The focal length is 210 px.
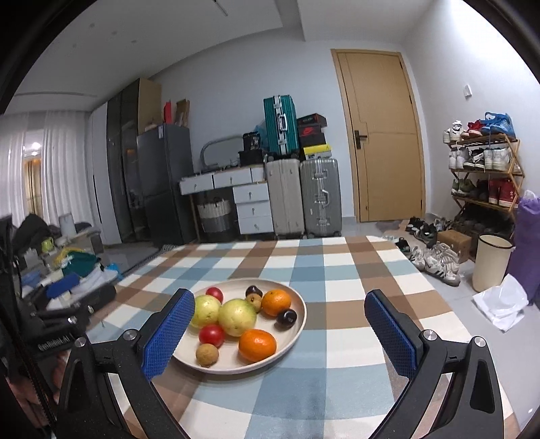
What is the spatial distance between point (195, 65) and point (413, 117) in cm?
287.0

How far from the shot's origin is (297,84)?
1.886 metres

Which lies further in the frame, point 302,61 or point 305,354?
point 302,61

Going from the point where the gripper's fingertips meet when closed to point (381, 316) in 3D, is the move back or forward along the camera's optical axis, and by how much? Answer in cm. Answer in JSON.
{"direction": "back", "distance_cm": 4.5}

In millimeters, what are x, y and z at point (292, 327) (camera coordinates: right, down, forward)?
(16, 120, 250)

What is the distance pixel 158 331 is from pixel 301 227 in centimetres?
185.9

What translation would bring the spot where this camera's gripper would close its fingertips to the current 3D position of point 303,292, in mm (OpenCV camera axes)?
(38, 61, 209)

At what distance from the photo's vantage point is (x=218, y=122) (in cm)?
216.5

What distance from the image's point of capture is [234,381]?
176 millimetres

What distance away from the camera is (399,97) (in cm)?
169.7

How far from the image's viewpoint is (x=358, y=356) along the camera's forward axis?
0.190m

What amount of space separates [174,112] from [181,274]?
2740 millimetres

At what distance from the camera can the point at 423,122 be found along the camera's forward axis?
5.613ft

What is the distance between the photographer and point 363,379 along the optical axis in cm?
15.8

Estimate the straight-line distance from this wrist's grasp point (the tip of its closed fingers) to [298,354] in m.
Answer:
0.130

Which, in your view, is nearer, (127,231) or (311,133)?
(311,133)

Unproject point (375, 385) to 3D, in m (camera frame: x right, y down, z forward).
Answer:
(0.093, 0.147, 0.147)

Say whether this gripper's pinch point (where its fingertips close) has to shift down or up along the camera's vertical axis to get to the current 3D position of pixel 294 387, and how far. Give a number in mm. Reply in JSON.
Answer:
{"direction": "down", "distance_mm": 115}

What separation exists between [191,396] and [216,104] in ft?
8.909

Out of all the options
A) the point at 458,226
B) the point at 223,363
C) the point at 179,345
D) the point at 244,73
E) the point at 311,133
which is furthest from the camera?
the point at 244,73

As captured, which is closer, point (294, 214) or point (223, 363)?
point (223, 363)

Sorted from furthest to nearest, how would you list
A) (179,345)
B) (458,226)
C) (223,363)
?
1. (458,226)
2. (179,345)
3. (223,363)

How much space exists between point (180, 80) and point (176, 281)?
302.0 cm

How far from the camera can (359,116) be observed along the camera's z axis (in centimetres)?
188.7

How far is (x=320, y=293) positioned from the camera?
328 mm

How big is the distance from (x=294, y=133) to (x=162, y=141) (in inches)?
55.51

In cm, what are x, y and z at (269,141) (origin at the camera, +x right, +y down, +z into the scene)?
(-9.7, -85.2, 178.0)
